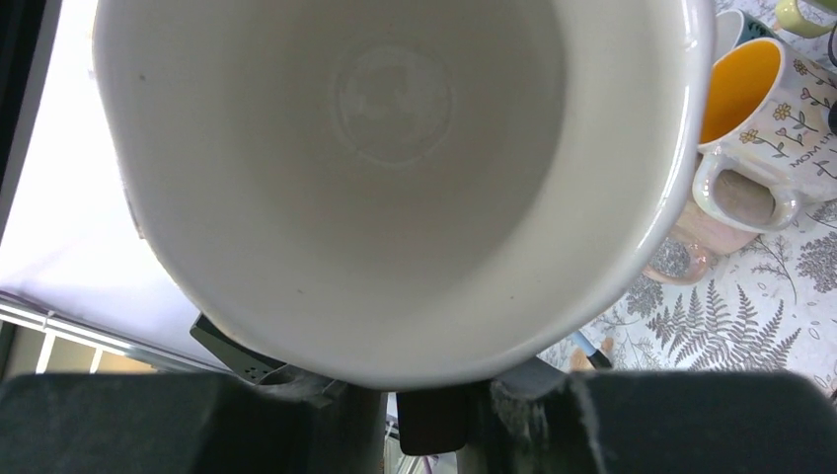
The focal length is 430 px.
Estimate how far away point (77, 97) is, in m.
0.72
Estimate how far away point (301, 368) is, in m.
0.08
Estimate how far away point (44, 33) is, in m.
0.70
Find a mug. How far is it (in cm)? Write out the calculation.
Location: (768, 140)
Endpoints: (758, 231), (785, 45)
Apparent size = √((785 - 758)² + (231 - 45)²) = 188 px
Real size ≈ 14.0 cm
Distance = focal length · real size / apparent size = 430 · 14.0 / 188 = 32.0 cm
